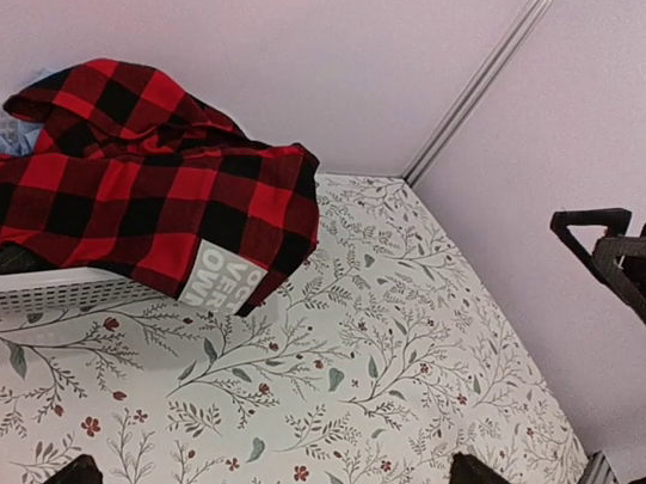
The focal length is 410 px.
> If the camera turned away from the flannel located at (x=139, y=173) by mistake, from which edge of the view would the flannel located at (x=139, y=173) leave, left or right?
left
> Nudging the white label located at (x=223, y=279) so it sits further from the image's vertical centre line means moving it which way, right or left?
left
